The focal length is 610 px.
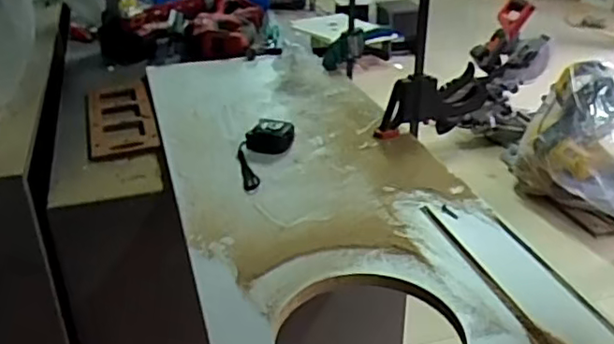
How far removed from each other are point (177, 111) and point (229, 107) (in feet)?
0.295

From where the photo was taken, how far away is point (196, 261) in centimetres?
67.8

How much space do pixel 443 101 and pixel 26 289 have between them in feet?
2.315

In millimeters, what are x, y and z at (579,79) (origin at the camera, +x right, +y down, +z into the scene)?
(915, -309, 2038)

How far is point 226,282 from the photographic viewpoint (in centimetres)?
64.7

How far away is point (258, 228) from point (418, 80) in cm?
36.3

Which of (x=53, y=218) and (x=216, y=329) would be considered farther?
(x=53, y=218)

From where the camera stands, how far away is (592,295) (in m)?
1.745

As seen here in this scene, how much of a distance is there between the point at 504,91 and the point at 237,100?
64.23 inches

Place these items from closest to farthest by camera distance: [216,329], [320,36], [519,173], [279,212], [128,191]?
[216,329] → [279,212] → [128,191] → [519,173] → [320,36]

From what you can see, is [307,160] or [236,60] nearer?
[307,160]

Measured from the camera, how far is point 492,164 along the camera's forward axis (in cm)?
232.7

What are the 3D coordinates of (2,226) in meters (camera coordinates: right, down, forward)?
(-0.435, 0.078, 0.868)

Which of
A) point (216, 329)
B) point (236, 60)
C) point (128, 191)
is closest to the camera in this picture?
point (216, 329)

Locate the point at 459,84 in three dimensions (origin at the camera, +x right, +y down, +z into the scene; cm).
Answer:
(24.4, -14.1, 97.7)

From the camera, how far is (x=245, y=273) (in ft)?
2.209

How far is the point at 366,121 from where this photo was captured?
1011 mm

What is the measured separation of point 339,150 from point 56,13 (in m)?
0.842

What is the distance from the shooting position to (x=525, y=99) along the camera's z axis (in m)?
2.526

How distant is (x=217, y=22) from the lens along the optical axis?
133.4cm

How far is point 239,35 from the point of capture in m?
1.311

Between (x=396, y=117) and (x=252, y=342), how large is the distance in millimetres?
486

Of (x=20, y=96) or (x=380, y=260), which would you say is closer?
(x=380, y=260)
